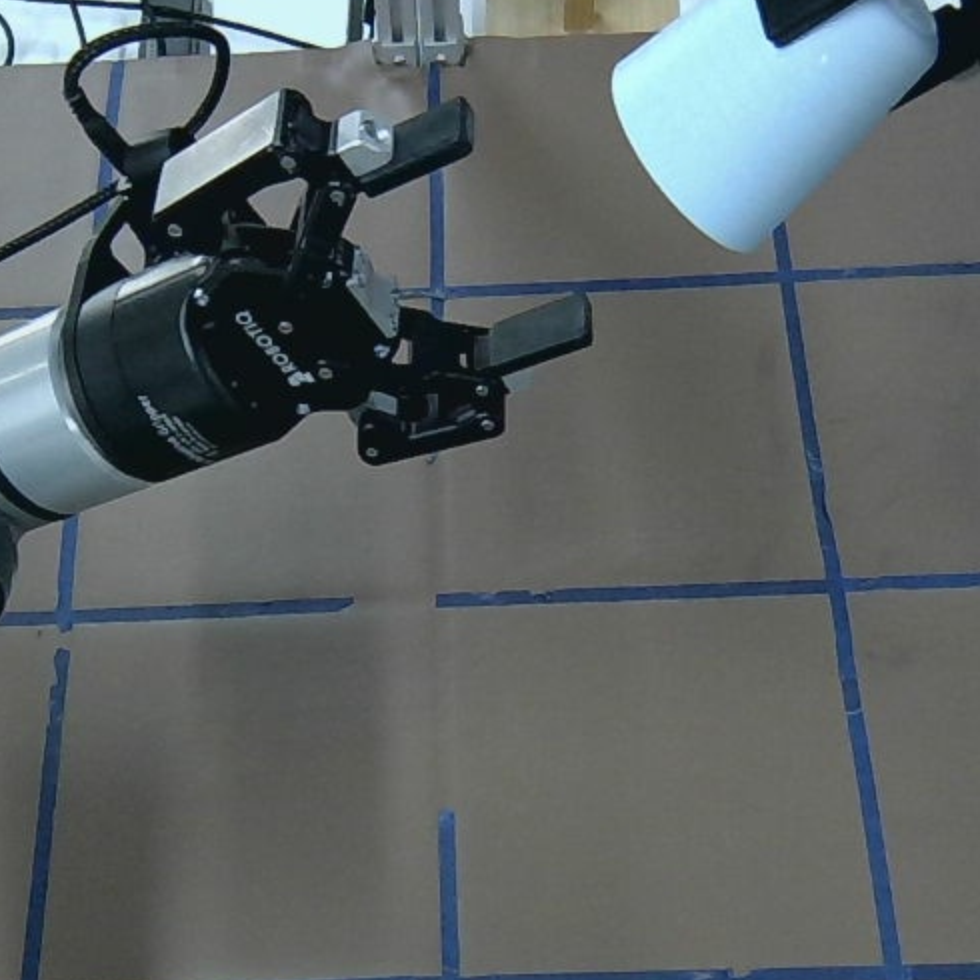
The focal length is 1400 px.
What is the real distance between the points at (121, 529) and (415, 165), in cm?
52.7
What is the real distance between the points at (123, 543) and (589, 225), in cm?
40.0
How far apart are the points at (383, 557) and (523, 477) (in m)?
0.11
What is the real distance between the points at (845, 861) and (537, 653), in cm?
21.8
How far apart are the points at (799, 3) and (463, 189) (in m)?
0.63
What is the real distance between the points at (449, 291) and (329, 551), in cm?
22.1
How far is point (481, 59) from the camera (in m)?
1.07
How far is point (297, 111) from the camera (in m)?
0.43
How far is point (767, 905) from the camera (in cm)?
79.7
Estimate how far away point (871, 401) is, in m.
0.93
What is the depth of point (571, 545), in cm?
89.7
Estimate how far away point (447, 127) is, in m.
0.43
